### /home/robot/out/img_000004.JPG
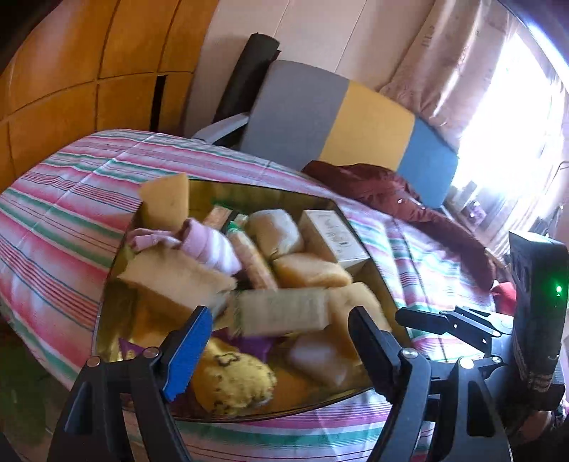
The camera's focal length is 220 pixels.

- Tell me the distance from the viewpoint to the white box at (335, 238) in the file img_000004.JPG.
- 26.6cm
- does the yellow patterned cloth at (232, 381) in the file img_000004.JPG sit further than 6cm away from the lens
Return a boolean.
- True
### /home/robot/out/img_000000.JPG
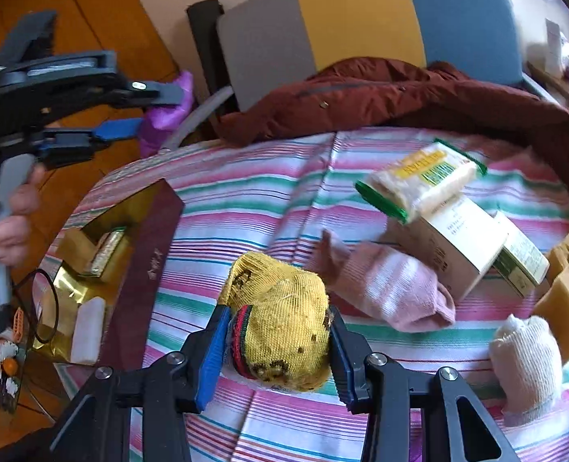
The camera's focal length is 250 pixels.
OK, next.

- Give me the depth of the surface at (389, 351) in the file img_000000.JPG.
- 15.3cm
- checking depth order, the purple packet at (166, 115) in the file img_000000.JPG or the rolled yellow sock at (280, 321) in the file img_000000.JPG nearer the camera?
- The rolled yellow sock
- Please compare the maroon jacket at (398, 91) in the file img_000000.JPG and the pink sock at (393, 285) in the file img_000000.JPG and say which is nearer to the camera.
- The pink sock
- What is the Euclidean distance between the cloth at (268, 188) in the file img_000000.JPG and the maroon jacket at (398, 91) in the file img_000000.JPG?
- 23.8cm
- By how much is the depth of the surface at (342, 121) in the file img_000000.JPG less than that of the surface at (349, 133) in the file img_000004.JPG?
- 54.4cm
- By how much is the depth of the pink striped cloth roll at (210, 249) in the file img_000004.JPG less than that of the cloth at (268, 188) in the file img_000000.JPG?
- 13.2cm
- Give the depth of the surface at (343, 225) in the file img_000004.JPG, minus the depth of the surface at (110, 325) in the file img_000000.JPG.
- 12.2cm
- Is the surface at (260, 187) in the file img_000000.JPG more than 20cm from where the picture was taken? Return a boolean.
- True
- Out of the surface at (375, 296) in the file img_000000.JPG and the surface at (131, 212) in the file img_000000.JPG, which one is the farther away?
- The surface at (131, 212) in the file img_000000.JPG
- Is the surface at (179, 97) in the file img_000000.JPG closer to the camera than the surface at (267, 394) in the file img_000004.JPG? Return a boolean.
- False
